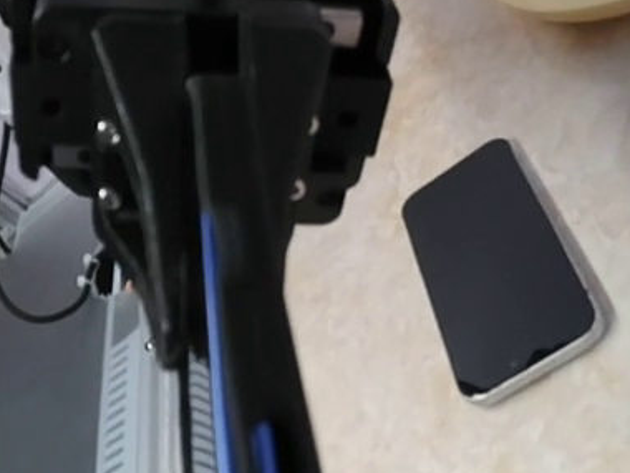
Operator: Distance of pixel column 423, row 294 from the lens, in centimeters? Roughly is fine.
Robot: 43
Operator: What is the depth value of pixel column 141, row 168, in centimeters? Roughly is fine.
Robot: 17
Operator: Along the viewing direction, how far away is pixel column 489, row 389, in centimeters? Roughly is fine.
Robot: 36
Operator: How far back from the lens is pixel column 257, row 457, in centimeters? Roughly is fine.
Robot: 11
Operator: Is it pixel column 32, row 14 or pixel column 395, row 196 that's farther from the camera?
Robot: pixel column 395, row 196
